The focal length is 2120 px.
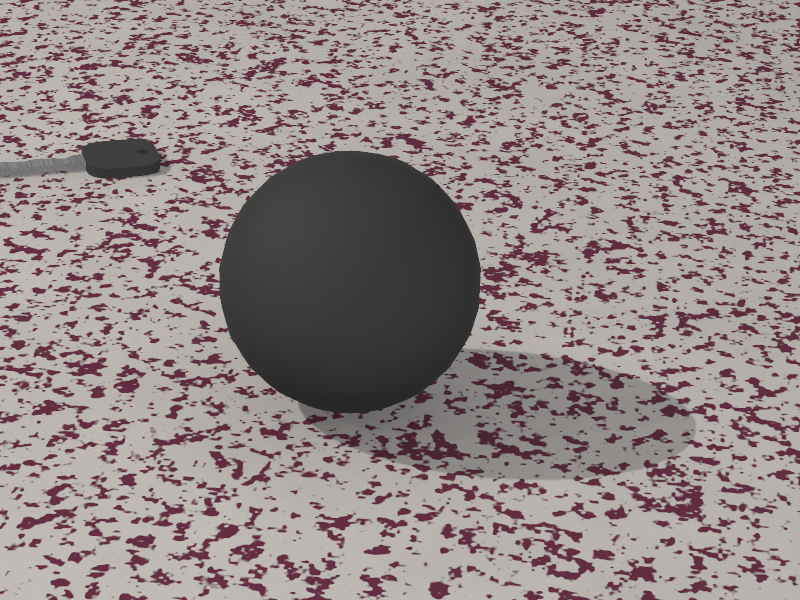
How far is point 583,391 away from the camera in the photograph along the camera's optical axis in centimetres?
56.2

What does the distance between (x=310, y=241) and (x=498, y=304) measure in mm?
110

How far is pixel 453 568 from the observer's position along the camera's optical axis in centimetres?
48.4

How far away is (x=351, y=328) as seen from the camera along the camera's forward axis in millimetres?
510

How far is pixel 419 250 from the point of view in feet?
1.685

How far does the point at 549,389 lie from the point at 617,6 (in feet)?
1.082

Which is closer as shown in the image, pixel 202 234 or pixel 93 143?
pixel 202 234

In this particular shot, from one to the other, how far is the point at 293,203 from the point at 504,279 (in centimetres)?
12.1

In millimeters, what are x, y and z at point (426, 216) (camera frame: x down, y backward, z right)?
(-20, -518, 6)

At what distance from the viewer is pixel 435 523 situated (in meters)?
0.501

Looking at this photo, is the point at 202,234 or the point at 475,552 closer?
the point at 475,552

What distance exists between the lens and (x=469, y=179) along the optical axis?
690 mm

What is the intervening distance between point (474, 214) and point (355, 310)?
16.2cm

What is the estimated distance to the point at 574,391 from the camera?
0.562 m

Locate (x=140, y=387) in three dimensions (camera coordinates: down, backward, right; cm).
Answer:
(2.3, -55.7, -6.8)

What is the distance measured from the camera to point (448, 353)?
0.528 metres

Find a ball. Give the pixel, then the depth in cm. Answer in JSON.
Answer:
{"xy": [350, 281], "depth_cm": 50.8}

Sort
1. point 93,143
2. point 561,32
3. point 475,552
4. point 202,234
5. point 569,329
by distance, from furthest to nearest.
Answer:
1. point 561,32
2. point 93,143
3. point 202,234
4. point 569,329
5. point 475,552
